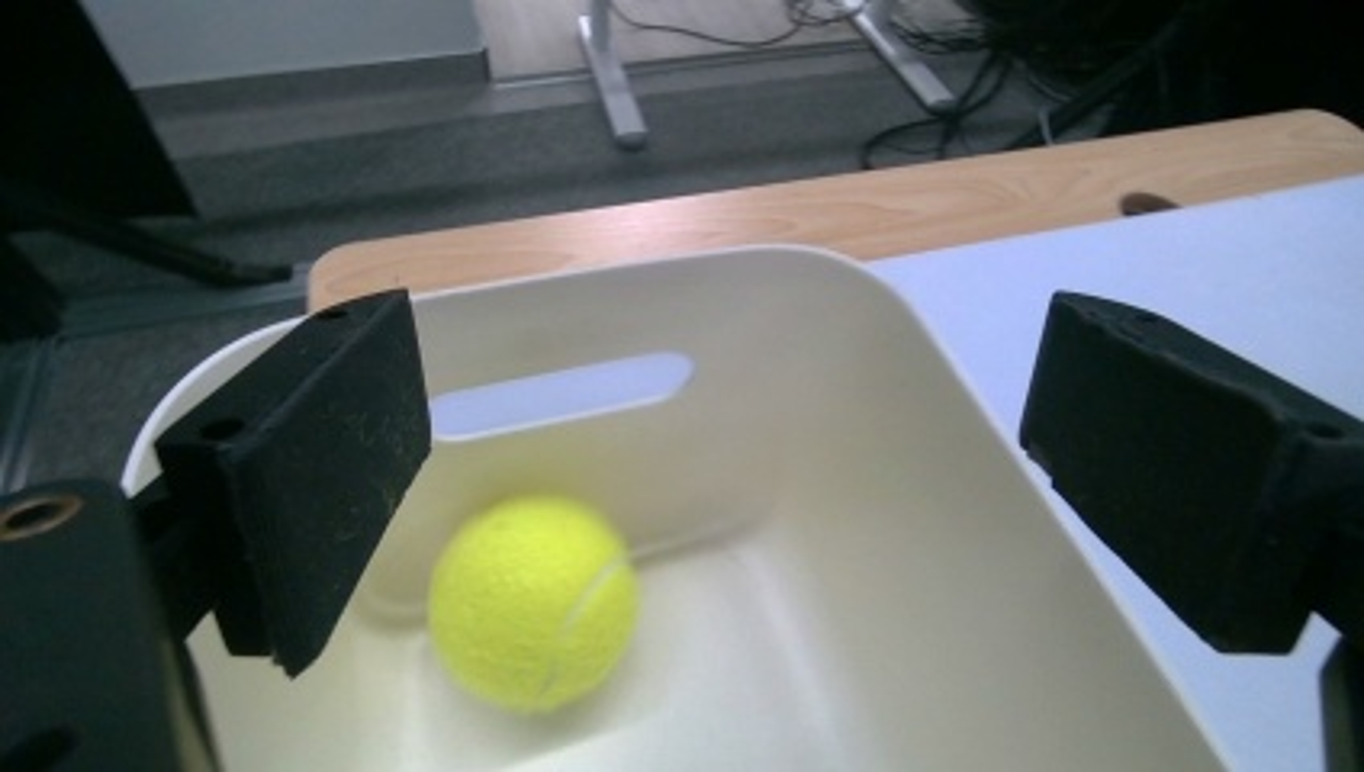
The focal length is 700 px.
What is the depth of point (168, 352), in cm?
116.9
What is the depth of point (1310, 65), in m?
1.228
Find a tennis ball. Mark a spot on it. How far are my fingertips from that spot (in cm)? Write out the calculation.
Where the fingertips would meet: pixel (712, 356), depth ≈ 10.8 cm
Tennis ball: pixel (532, 599), depth ≈ 21.6 cm
Forward = object depth - fingertip depth = 21.6 - 10.8 = 10.8 cm
Right of the fingertips ≈ -5.1 cm
Down from the fingertips ≈ 7.1 cm
Total distance = √(forward² + right² + down²) = √(10.8² + (-5.1)² + 7.1²) = 13.9 cm
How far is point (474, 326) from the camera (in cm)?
17.9
